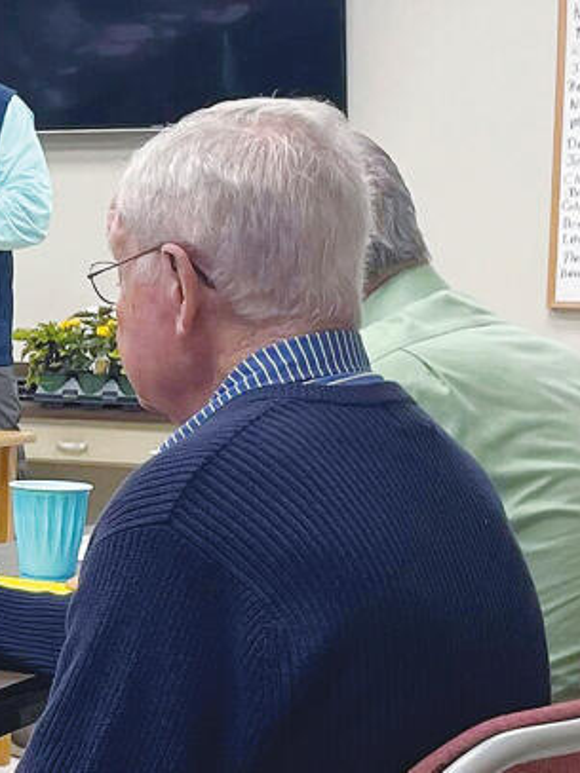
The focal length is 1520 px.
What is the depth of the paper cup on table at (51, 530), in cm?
180.9
